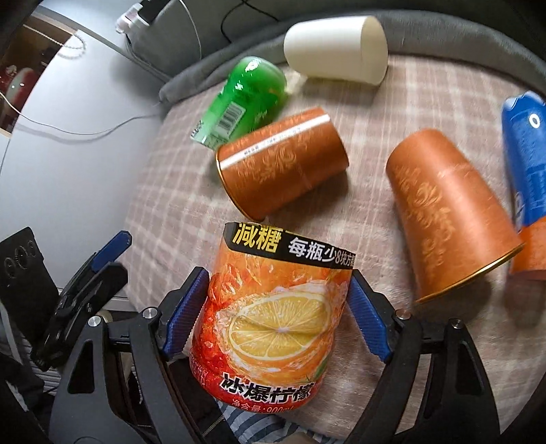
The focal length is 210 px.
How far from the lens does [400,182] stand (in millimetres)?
100

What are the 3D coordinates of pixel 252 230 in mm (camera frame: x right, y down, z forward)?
(-9, 6, 91)

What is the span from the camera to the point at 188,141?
313mm

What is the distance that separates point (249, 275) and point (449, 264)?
0.084 meters

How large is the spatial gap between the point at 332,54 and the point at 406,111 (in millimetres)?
83

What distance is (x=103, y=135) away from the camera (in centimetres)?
35.2

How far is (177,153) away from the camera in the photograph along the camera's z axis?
1.063 feet

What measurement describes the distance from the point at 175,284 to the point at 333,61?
300 mm

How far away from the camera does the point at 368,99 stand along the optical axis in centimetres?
16.8

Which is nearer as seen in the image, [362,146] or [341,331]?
[341,331]

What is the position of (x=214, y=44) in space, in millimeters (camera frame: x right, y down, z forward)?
(-111, -321, 286)

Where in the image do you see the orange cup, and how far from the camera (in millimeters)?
[284, 164], 133 millimeters

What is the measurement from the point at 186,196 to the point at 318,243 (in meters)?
0.232

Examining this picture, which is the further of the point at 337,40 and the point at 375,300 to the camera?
the point at 337,40

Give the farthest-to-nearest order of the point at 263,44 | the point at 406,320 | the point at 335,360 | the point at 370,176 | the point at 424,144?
the point at 263,44, the point at 370,176, the point at 335,360, the point at 424,144, the point at 406,320

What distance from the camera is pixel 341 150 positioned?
0.130m

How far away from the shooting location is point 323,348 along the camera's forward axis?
0.083 metres

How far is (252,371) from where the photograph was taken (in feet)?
0.238
